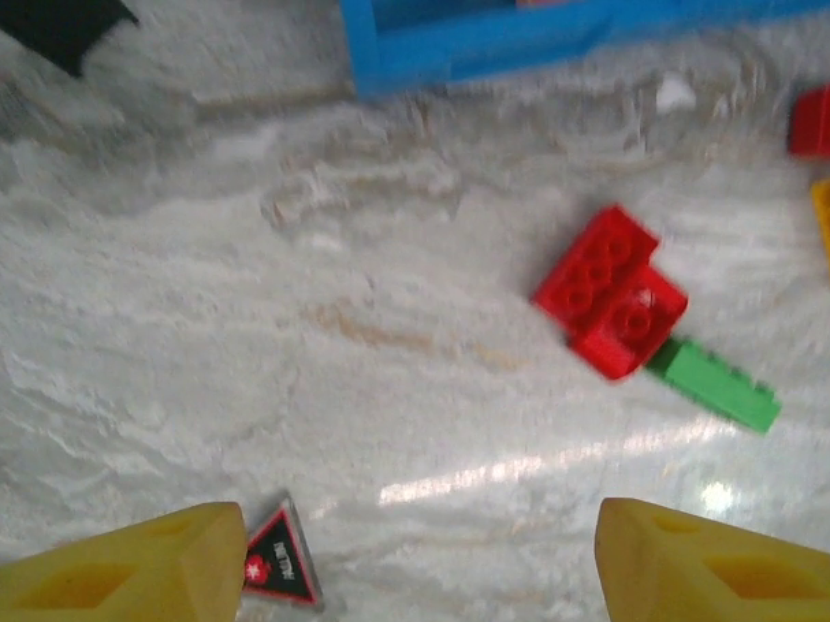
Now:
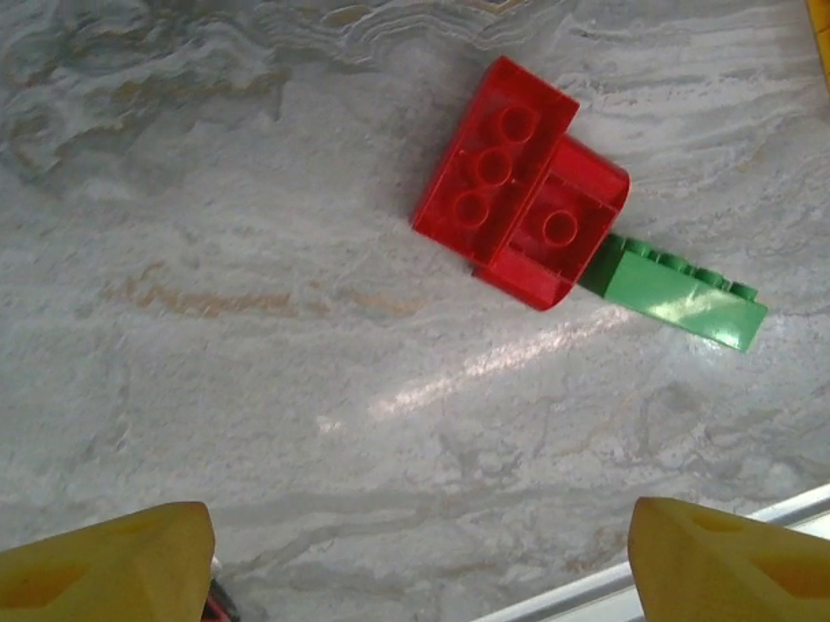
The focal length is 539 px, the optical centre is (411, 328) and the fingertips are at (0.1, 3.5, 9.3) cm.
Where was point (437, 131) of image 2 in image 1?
[558, 245]
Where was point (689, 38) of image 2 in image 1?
[734, 213]
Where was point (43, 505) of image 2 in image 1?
[199, 470]
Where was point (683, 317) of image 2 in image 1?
[719, 401]
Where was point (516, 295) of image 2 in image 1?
[597, 367]
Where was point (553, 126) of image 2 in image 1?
[640, 253]
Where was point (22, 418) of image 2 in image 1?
[209, 396]
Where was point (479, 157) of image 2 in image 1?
[588, 265]
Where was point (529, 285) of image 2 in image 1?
[611, 358]
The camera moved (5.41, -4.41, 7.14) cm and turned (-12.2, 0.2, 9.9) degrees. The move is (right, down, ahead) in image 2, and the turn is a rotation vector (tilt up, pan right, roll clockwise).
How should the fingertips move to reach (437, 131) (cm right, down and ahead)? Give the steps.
Match in image 1: (558, 245)
Lens distortion: small
With the camera's turn undone = (558, 245) rotated by (12.2, -0.2, -9.9) degrees = (537, 96)
Disparity in x = 537 − 437 = 100 px
Pixels from centre = 537 − 411 = 126 px
Depth = (focal length × move right − pixels from centre × move ahead) / disparity = (539 × 5.41 − 126 × 7.14) / 100 = (2915.99 − 899.64) / 100 = 2016.35 / 100 = 20.2 cm
Right of the camera = (x − centre x) × depth / focal length = (437 − 411) × 20.2 / 539 = 1.0 cm
Down from the camera = (y − centre y) × depth / focal length = (131 − 328) × 20.2 / 539 = -7.4 cm
From the fingertips = (right, down, depth) − fingertips = (1.0, -7.4, 20.2) − (0.1, 3.5, 9.3) = (0.9, -10.9, 10.9) cm
Would closing now pinch that exact spot? no
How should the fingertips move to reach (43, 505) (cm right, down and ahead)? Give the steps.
Match in image 1: (199, 470)
Lens distortion: small
With the camera's turn undone = (199, 470) rotated by (12.2, -0.2, -9.9) degrees = (222, 386)
Disparity in x = 222 − 43 = 179 px
Pixels from centre = 222 − 411 = -189 px
Depth = (focal length × move right − pixels from centre × move ahead) / disparity = (539 × 5.41 − (-189) × 7.14) / 179 = (2915.99 − (-1349.46)) / 179 = 4265.45 / 179 = 23.8 cm
Right of the camera ≈ -16.5 cm
Down from the camera ≈ 7.9 cm
From the fingertips = (right, down, depth) − fingertips = (-16.5, 7.9, 23.8) − (0.1, 3.5, 9.3) = (-16.6, 4.4, 14.5) cm
Would closing now pinch that exact spot? no
